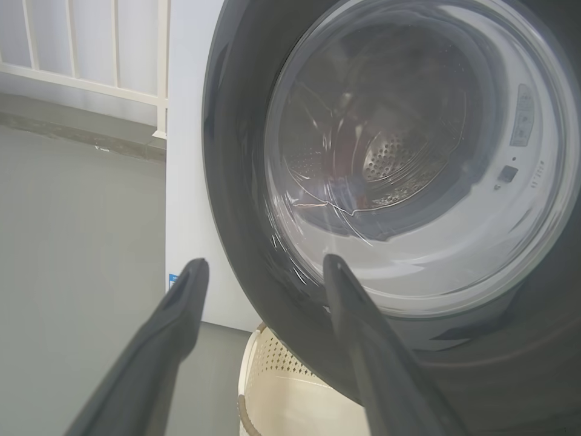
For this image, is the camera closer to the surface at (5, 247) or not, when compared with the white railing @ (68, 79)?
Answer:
yes
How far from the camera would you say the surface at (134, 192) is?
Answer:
About 94 centimeters from the camera.
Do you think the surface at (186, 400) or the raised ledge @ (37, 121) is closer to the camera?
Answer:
I'd say the surface at (186, 400).
